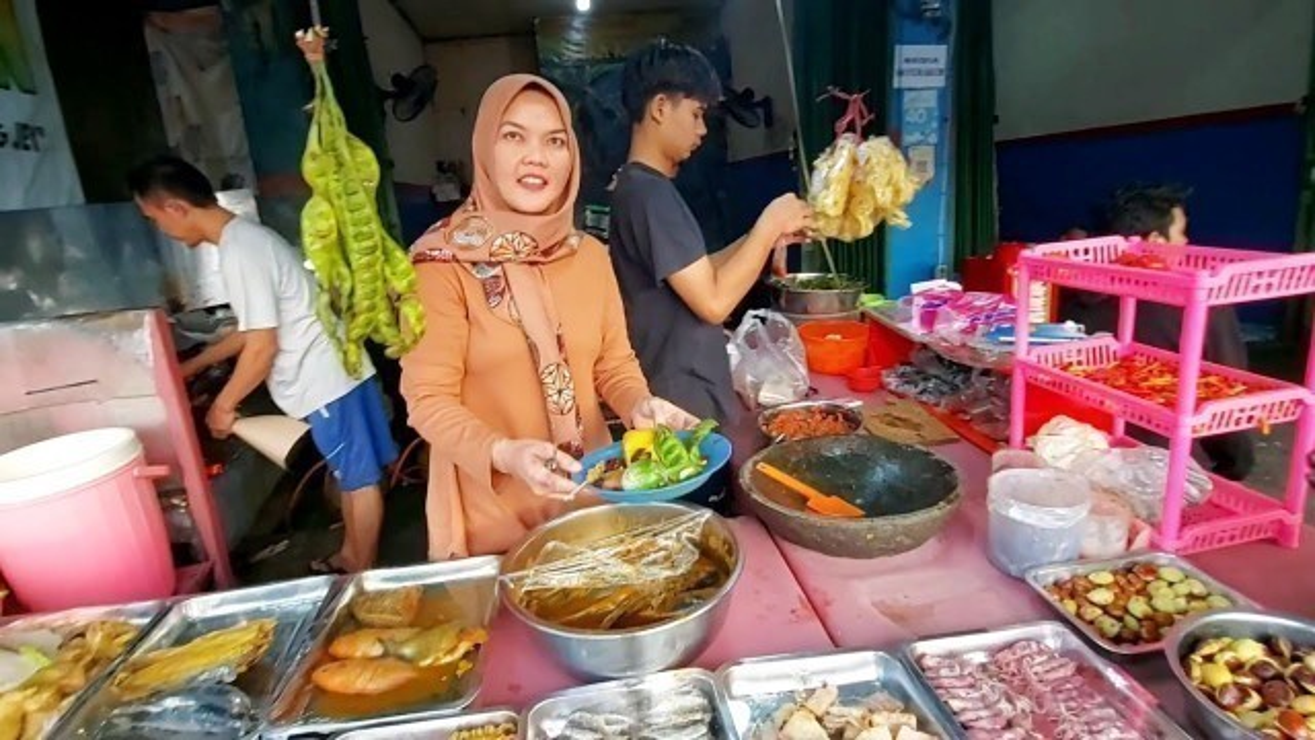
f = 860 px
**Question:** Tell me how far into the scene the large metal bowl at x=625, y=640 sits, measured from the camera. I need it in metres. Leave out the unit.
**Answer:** 1.01

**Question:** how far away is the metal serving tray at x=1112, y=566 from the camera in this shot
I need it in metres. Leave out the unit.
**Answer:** 1.19

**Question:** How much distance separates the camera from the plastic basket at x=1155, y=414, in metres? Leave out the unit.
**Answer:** 1.26

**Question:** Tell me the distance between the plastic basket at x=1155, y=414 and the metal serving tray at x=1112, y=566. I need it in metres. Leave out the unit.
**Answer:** 0.24

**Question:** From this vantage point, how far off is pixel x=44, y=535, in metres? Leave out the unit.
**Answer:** 1.27

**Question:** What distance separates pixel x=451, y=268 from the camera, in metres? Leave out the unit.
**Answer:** 1.39

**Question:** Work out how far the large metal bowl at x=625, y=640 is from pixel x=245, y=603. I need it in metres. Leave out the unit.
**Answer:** 0.61

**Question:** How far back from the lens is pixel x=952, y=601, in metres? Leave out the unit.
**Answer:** 1.20

